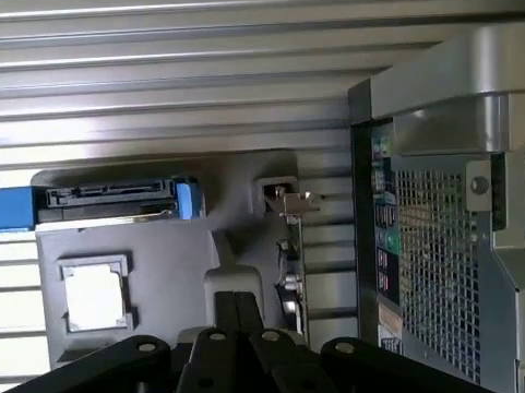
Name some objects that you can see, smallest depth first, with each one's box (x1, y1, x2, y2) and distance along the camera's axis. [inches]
- small metal bracket: [465, 159, 492, 212], 8.0 in
- small metal bracket: [266, 191, 319, 216], 9.1 in

